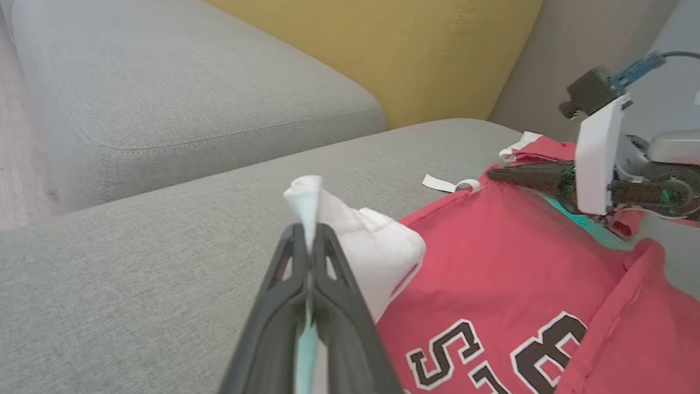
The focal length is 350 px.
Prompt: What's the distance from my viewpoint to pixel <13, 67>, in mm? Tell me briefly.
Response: Pixel <13, 67> lies at roughly 1190 mm from the camera.

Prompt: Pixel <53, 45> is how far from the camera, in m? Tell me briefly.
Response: Seen from the camera, pixel <53, 45> lies at a depth of 0.594 m.

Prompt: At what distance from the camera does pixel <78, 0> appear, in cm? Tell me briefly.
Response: Along the camera's viewing axis, pixel <78, 0> is 79.5 cm out.

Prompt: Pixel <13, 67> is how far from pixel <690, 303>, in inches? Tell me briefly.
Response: As the crow flies, pixel <690, 303> to pixel <13, 67> is 75.3 in.

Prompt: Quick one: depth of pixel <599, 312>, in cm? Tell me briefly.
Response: The distance between the lens and pixel <599, 312> is 27.1 cm.

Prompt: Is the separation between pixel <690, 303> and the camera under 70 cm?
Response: Yes

